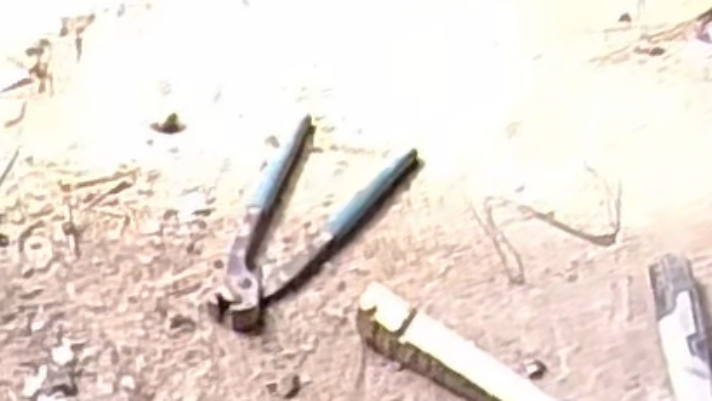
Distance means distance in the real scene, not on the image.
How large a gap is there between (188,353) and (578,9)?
54.3 centimetres

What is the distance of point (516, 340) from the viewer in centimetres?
79.8

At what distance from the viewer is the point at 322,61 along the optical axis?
1.027 meters

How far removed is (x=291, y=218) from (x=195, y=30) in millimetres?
264

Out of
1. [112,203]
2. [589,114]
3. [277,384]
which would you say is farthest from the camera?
[589,114]

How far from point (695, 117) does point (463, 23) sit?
9.13 inches

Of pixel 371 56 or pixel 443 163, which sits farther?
pixel 371 56

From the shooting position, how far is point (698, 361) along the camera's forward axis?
30.02 inches

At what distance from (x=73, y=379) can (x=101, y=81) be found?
1.051ft

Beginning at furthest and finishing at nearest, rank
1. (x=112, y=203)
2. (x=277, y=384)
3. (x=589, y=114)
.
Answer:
(x=589, y=114)
(x=112, y=203)
(x=277, y=384)

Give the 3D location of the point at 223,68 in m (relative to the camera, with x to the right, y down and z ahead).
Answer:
(-0.119, -0.118, 1.012)

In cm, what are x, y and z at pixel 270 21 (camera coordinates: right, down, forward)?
(-8.0, -16.8, 106.2)

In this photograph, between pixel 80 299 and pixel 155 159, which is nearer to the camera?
pixel 80 299

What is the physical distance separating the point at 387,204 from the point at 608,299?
182 mm

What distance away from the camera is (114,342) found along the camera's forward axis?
2.554ft

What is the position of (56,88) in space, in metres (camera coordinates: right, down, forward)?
(-0.257, -0.096, 0.960)

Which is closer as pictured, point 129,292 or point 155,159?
point 129,292

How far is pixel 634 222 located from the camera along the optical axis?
0.884m

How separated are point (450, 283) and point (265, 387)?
165 mm

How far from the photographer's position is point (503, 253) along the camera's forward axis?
859 mm

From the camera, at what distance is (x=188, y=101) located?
3.191 feet

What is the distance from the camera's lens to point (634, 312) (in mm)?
820

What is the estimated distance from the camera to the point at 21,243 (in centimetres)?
83.8
